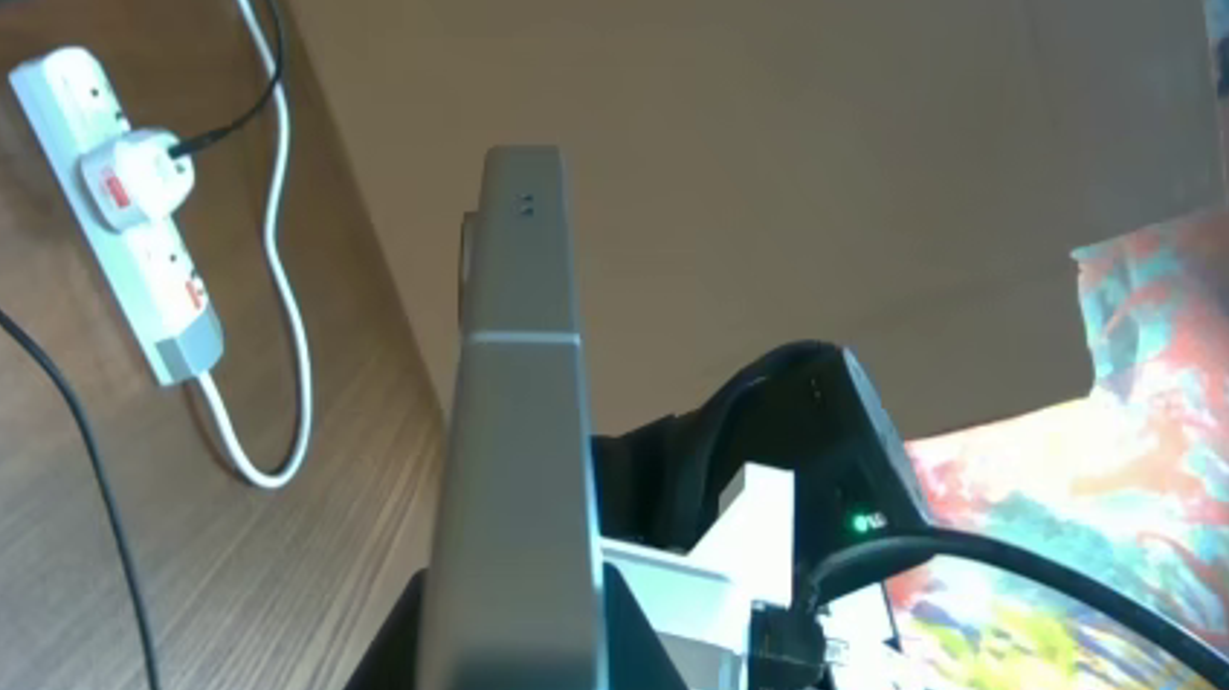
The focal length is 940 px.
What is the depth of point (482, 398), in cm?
8.4
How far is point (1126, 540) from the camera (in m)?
2.247
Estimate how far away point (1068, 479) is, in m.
2.230
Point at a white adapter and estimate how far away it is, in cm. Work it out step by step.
Pixel: (126, 184)
Opposite edges: (63, 50), (218, 359)
Size in pixels = √((218 - 63)² + (359 - 50)²) = 346 px
True size ≈ 20.3 cm
Depth = focal length · true size / size in pixels = 940 · 20.3 / 346 = 55.2 cm
